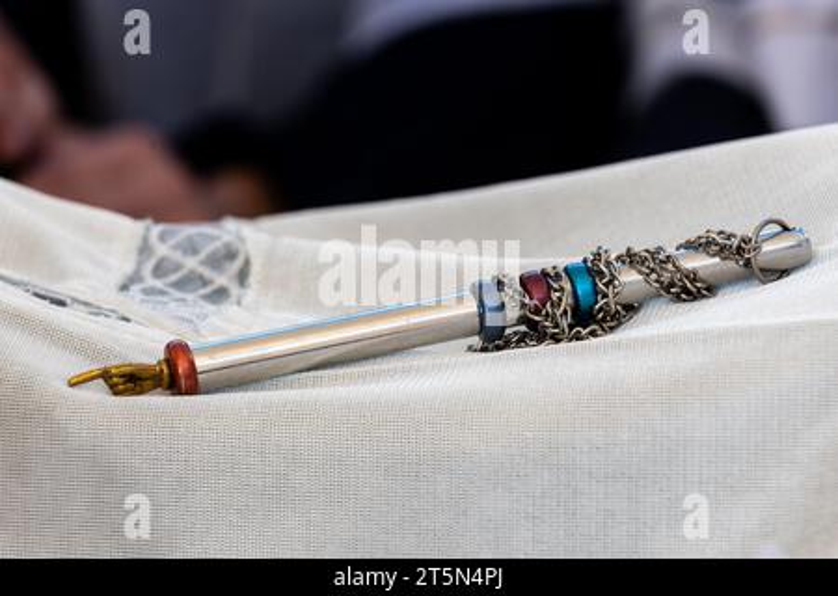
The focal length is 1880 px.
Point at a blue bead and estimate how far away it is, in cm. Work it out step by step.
Pixel: (490, 311)
Endpoints: (485, 280), (494, 339)
Apparent span = √((494 - 485)² + (339 - 280)²) = 60 px
Physical span ≈ 1.7 cm
Depth = focal length × physical span / apparent span = 1880 × 1.7 / 60 = 53.3 cm
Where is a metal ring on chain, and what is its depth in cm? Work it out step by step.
Pixel: (758, 248)
Endpoints: (762, 282), (771, 218)
Apparent span = √((771 - 762)² + (282 - 218)²) = 65 px
Physical span ≈ 1.9 cm
Depth = focal length × physical span / apparent span = 1880 × 1.9 / 65 = 55.0 cm
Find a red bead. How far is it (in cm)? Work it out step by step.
Pixel: (535, 293)
Endpoints: (533, 272), (535, 330)
Apparent span = √((535 - 533)² + (330 - 272)²) = 58 px
Physical span ≈ 1.7 cm
Depth = focal length × physical span / apparent span = 1880 × 1.7 / 58 = 55.1 cm
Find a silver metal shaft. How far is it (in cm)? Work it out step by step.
Pixel: (432, 325)
Endpoints: (198, 369), (807, 246)
Apparent span = √((807 - 198)² + (369 - 246)²) = 621 px
Physical span ≈ 17.5 cm
Depth = focal length × physical span / apparent span = 1880 × 17.5 / 621 = 53.0 cm
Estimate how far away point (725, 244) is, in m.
0.552
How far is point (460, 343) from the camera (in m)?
0.559
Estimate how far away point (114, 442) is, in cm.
49.5
